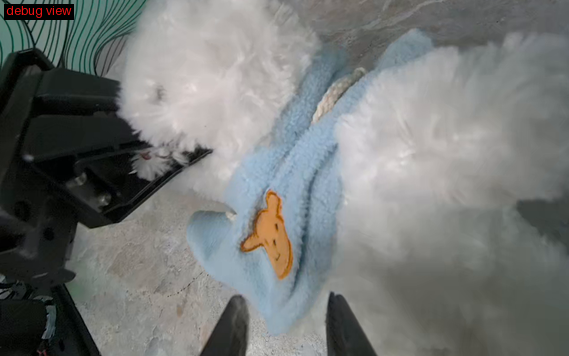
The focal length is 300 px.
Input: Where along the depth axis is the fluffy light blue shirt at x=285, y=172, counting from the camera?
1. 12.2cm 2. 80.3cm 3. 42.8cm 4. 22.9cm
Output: 1. 12.2cm
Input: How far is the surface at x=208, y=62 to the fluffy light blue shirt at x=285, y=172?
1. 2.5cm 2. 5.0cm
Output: 2. 5.0cm
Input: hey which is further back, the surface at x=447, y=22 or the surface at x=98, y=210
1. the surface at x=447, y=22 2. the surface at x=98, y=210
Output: 1. the surface at x=447, y=22
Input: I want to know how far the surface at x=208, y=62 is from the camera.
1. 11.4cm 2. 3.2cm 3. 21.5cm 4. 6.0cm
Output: 1. 11.4cm
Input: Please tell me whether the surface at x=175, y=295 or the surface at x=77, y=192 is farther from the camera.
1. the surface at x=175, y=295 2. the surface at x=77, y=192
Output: 1. the surface at x=175, y=295
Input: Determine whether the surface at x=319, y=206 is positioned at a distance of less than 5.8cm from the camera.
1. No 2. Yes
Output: 1. No
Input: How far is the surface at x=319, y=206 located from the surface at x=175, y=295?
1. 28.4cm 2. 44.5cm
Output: 1. 28.4cm
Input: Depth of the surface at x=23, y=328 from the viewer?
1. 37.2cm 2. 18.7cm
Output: 1. 37.2cm
